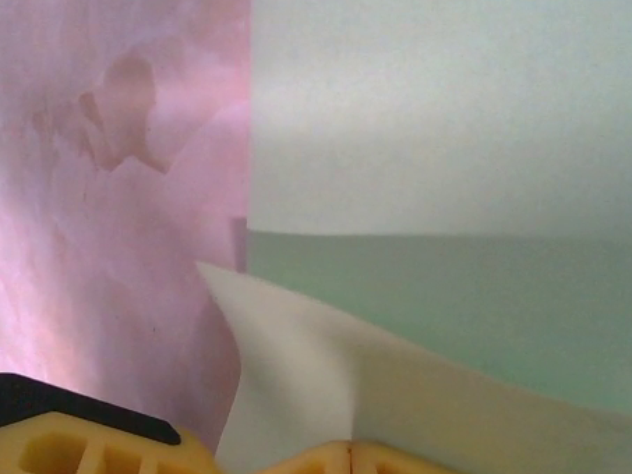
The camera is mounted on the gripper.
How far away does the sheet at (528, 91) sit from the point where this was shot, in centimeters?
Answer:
6.6 cm
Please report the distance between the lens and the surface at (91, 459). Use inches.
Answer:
4.1 in
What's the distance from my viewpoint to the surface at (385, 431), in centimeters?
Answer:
8.5 cm
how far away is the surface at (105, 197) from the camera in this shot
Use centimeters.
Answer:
15.0 cm
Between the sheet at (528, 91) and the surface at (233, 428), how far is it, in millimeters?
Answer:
91 mm
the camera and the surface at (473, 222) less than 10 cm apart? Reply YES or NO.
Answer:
YES
